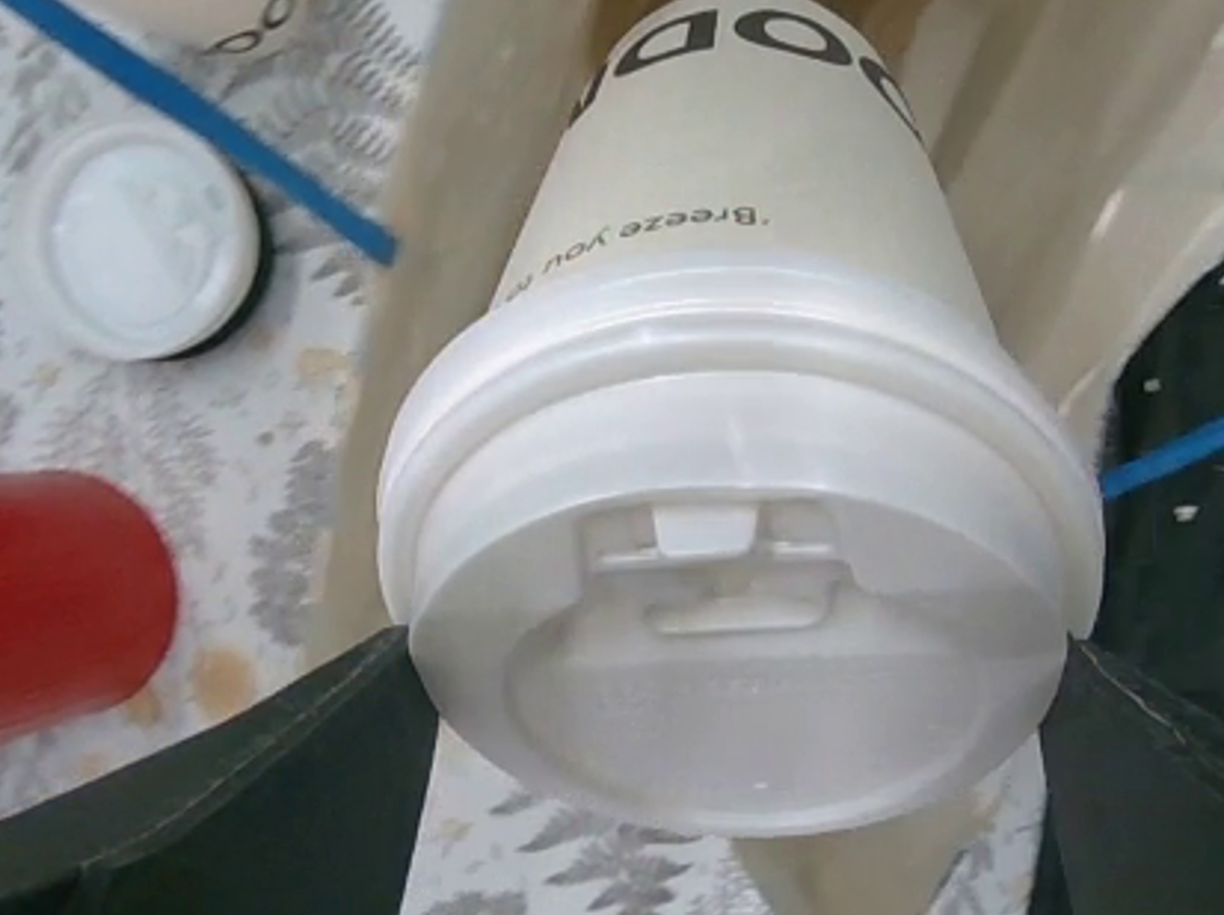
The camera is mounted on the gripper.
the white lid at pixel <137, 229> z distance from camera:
45.2 cm
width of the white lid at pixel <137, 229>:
9.3 cm
